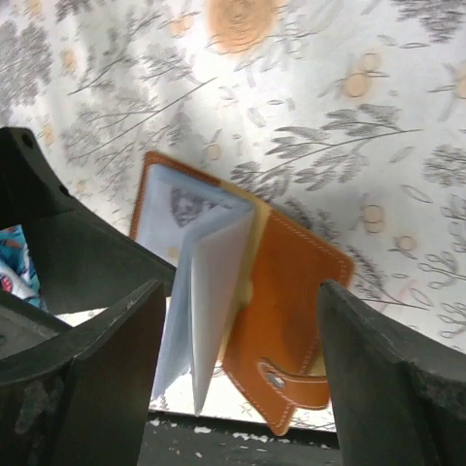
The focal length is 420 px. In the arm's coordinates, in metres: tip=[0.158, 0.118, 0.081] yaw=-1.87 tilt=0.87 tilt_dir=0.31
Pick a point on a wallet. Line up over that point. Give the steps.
Wallet: at (253, 262)
Spot straight below the gripper: (330, 246)
Error right in the picture ~ -0.039 m
Error up in the picture ~ -0.012 m
Picture right, in the arm's axes = (cos(yaw), sin(yaw)) = (cos(-1.87), sin(-1.87)) = (-0.295, -0.956)
Picture up, in the arm's axes = (-sin(yaw), cos(yaw)) = (0.956, -0.295)
Move = error right * picture right + error up * picture up = -0.039 * (-0.295, -0.956) + (-0.012) * (0.956, -0.295) = (0.000, 0.041) m
Goal = tip + move = (0.158, 0.118) + (0.000, 0.041) = (0.158, 0.159) m
Length of the move = sqrt(0.000**2 + 0.041**2) = 0.041 m
Lined up already (within 0.02 m)? 0.041 >= 0.02, so no
